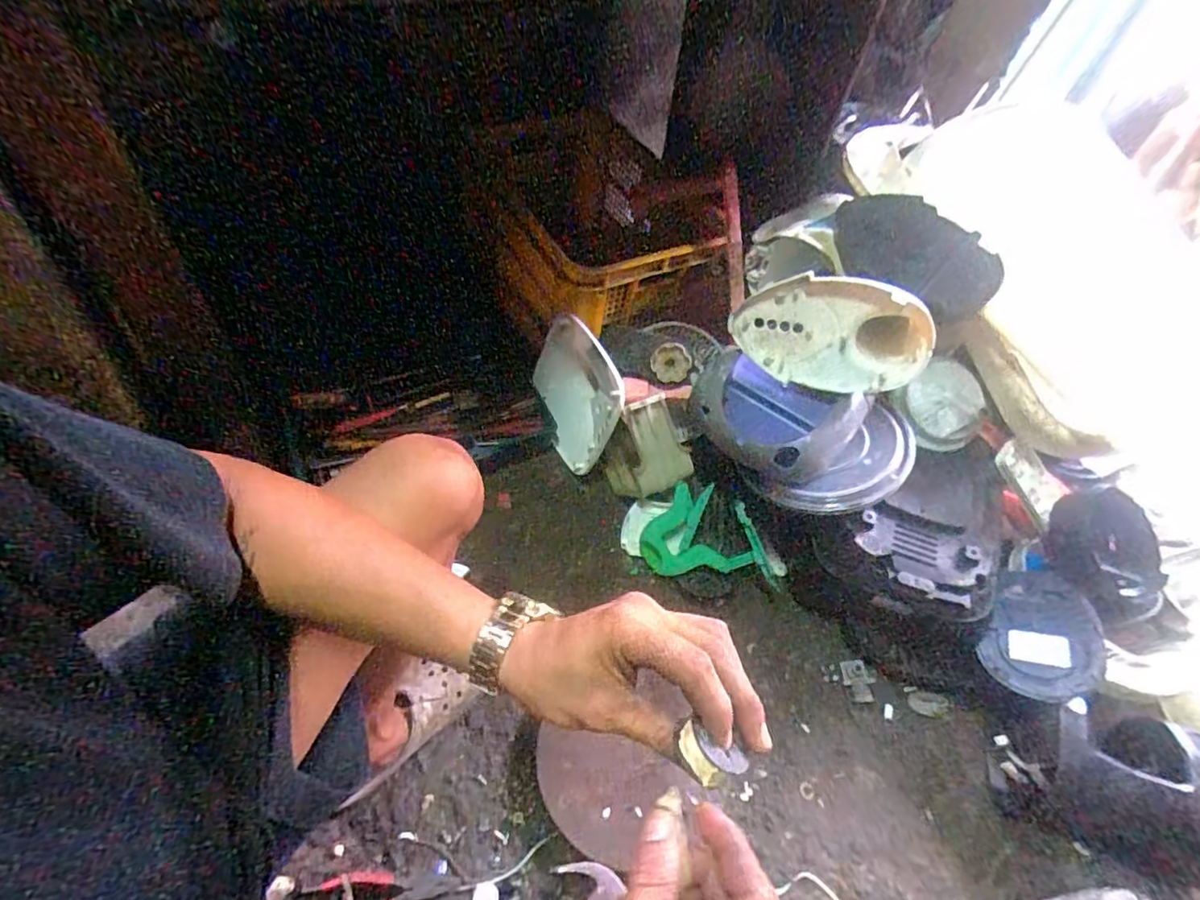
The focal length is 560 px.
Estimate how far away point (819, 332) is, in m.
0.762
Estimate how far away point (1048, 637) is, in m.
0.779
